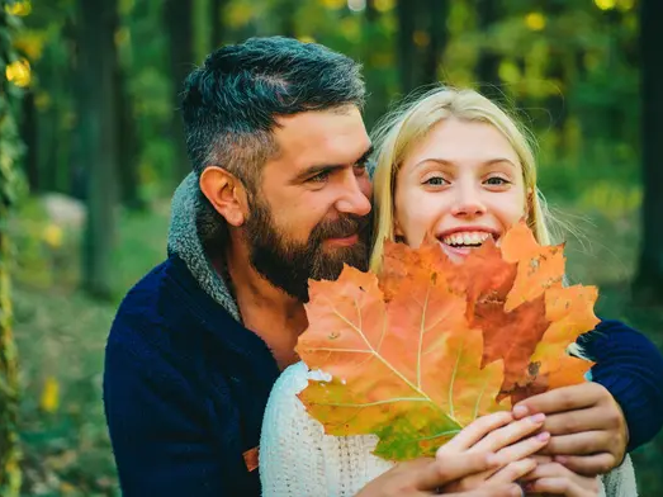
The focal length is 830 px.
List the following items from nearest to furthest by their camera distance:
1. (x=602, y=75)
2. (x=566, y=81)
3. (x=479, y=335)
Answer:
(x=479, y=335)
(x=602, y=75)
(x=566, y=81)

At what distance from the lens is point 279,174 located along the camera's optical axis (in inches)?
107

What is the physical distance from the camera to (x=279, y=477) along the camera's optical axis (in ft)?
6.32

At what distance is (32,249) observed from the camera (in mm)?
14355

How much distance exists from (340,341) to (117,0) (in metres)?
10.6

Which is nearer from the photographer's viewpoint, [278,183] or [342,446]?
[342,446]

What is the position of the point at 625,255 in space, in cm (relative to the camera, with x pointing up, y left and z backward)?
(-11, -448, -1269)

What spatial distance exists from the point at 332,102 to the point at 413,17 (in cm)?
955

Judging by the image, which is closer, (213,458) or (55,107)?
(213,458)

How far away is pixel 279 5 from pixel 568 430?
551 inches

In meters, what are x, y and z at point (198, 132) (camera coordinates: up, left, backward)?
(0.42, 0.48, -2.97)

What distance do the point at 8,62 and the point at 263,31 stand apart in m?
16.8

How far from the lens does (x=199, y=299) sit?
2.58 m

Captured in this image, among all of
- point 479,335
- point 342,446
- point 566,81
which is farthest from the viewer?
point 566,81

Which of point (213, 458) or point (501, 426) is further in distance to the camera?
point (213, 458)

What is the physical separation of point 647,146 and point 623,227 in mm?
7365

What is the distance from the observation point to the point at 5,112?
394 centimetres

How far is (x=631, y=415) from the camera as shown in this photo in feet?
7.56

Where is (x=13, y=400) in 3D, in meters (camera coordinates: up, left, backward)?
(-0.74, 1.56, -4.02)

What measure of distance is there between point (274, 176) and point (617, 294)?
23.6ft

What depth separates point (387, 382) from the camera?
63.6 inches

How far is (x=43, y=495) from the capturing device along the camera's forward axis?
4772mm

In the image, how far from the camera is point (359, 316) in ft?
5.29
